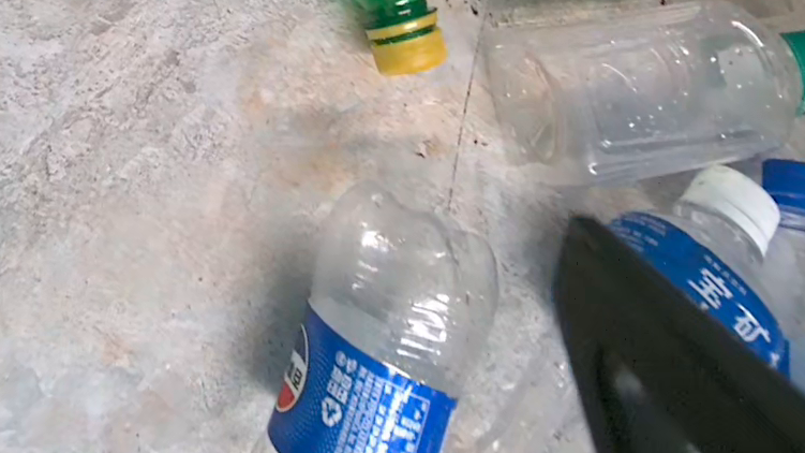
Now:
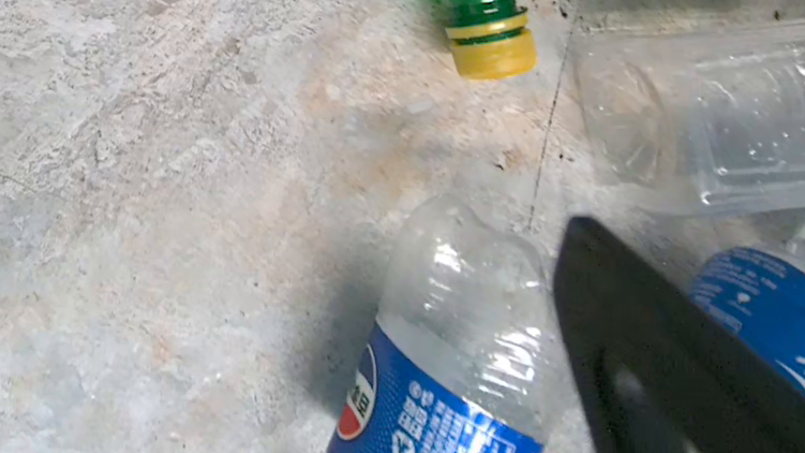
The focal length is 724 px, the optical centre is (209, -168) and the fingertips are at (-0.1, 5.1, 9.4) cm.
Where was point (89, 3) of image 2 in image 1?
[36, 26]
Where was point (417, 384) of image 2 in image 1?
[343, 354]
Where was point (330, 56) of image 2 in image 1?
[263, 62]
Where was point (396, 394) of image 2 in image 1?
[325, 365]
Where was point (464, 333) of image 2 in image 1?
[388, 306]
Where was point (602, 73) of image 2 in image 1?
[509, 63]
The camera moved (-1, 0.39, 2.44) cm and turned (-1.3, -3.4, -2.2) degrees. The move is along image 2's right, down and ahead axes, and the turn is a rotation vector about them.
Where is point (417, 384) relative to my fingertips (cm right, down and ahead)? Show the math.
Same point in image 1: (343, 354)
Lens distortion: small
Corrected for the turn = (343, 354) rotated by (1.3, 3.4, 2.2) degrees = (366, 341)
Parallax in x = 366 - 417 = -51 px
Pixels from centre = 366 - 209 = 157 px
Depth = (focal length × move right - pixels from centre × move ahead) / parallax = (724 × (-1) - 157 × 2.44) / (-51) = (-724 - 383.08) / (-51) = -1107.08 / (-51) = 21.7 cm
Right of the camera ≈ 6.3 cm
Down from the camera ≈ 15.4 cm
Offset = (right, down, depth) - fingertips = (6.3, 15.4, 21.7) - (-0.1, 5.1, 9.4) = (6.4, 10.3, 12.3) cm
Between the fingers? no
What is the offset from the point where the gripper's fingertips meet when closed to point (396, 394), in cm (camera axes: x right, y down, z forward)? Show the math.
Same point in image 1: (325, 365)
Lens distortion: small
Corrected for the turn = (325, 365) rotated by (1.3, 3.4, 2.2) degrees = (347, 350)
Parallax in x = 347 - 396 = -49 px
Pixels from centre = 347 - 209 = 138 px
Depth = (focal length × move right - pixels from centre × move ahead) / parallax = (724 × (-1) - 138 × 2.44) / (-49) = (-724 - 336.72) / (-49) = -1060.72 / (-49) = 21.6 cm
Right of the camera ≈ 5.6 cm
Down from the camera ≈ 15.7 cm
Offset = (right, down, depth) - fingertips = (5.6, 15.7, 21.6) - (-0.1, 5.1, 9.4) = (5.7, 10.6, 12.2) cm
Between the fingers? no
